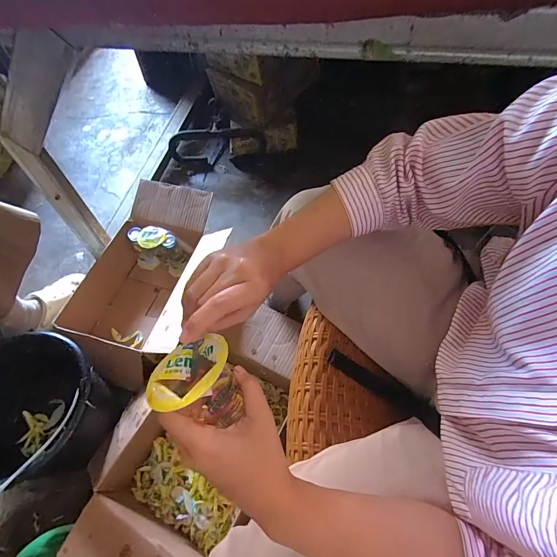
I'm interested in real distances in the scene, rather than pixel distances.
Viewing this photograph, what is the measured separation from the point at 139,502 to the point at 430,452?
1.925ft

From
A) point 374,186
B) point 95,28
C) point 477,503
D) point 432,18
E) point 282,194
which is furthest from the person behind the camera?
point 282,194

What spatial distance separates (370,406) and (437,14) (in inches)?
19.01

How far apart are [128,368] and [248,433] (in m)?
0.625

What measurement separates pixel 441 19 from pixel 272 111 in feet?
2.606

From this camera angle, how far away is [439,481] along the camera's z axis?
1.041 ft

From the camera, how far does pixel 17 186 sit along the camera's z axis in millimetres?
1251

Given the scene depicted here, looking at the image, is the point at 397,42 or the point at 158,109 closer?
the point at 397,42

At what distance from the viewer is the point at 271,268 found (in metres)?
0.299

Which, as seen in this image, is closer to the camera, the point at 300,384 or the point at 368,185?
the point at 368,185

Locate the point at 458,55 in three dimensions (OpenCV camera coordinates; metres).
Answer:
(0.217, -0.268, 0.395)

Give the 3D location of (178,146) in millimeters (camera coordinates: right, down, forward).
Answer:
(-350, -463, 1149)

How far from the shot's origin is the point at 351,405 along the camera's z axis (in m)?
0.447

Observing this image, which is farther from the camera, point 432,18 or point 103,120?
point 103,120

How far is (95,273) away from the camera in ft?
2.997

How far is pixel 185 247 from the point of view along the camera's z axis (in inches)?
35.56

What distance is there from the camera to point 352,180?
1.122ft

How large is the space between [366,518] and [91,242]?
35.65 inches

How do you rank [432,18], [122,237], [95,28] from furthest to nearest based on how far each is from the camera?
[122,237] > [95,28] > [432,18]

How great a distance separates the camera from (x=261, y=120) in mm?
1146

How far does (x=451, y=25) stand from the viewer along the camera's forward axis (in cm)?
37.6

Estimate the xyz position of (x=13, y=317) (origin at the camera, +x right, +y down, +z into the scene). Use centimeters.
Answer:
(-63.3, 9.3, 78.3)

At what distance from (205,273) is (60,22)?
0.454 m
